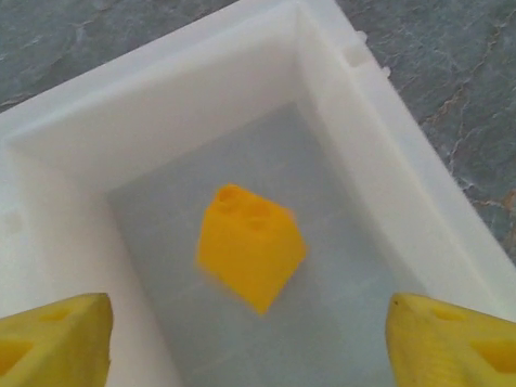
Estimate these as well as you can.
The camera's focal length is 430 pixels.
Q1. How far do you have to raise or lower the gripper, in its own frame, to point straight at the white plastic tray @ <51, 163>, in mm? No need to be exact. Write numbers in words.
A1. eight millimetres up

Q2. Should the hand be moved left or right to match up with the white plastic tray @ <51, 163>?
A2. left

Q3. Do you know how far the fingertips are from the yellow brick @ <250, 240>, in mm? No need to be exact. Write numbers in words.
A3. fifty-nine millimetres

